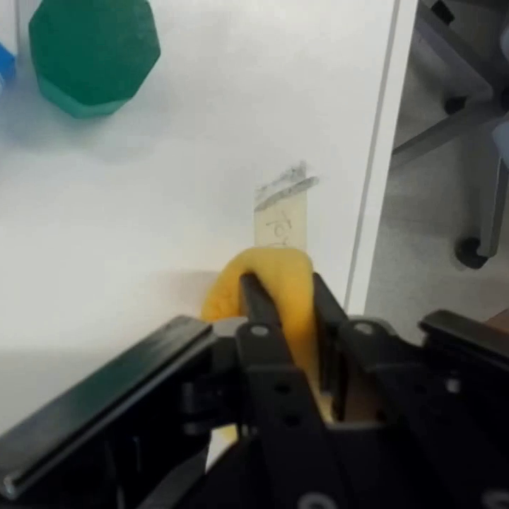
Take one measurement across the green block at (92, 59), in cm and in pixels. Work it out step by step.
Actual size ~ 3.9 cm
Edges: (31, 59), (158, 59)
Size in the image = 158 - 31 = 127 px
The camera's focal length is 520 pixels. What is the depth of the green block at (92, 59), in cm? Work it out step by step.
Depth = focal length * actual size / size in the image = 520 * 3.9 / 127 = 16.0 cm
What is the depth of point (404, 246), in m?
1.308
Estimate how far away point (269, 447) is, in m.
0.083
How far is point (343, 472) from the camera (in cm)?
7.9
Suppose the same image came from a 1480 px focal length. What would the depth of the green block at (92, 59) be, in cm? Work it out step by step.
Depth = focal length * actual size / size in the image = 1480 * 3.9 / 127 = 45.4 cm
